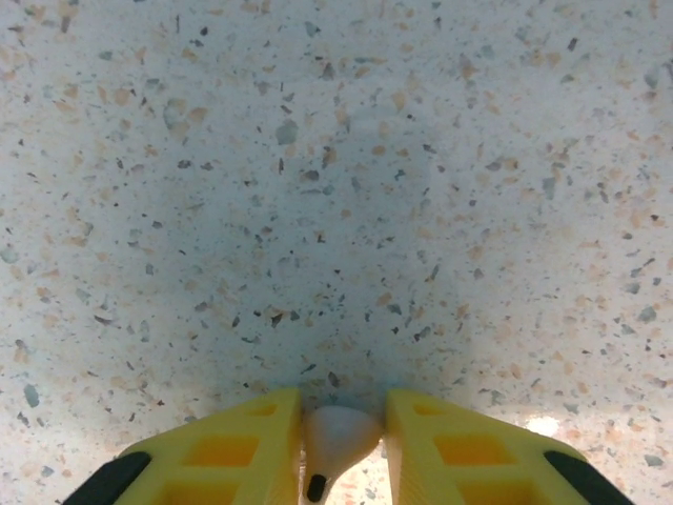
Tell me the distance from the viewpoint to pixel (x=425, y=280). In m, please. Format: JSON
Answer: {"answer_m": 0.088}
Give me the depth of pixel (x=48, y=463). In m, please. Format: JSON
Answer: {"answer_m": 0.099}
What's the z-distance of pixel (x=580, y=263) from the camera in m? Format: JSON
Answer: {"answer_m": 0.086}
